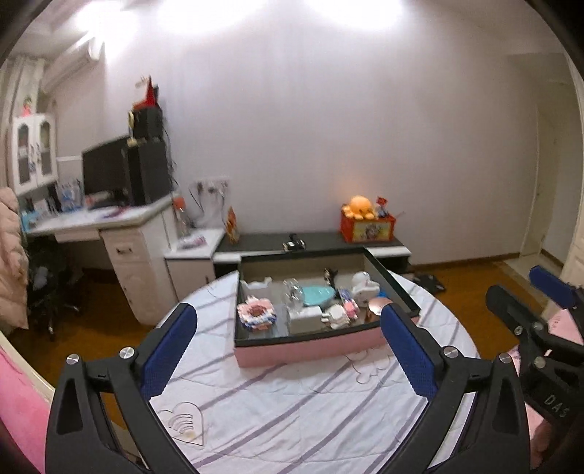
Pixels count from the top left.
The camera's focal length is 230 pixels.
Find which of the rose-gold round lid at 377,305 and the white figurine at 364,288 lies farther from the camera.

the white figurine

Is the white desk at 110,233 farther from the camera than the low dark cabinet at 317,243, or is it the other way around?

the low dark cabinet

Given 70 cm, is the white charger at 304,318 nearer the camera than that?

yes

what's the gap in depth from the orange toy box at 366,226 to point 97,241

21 cm

Depth estimate for the teal oval case at 317,294, please.

38 cm

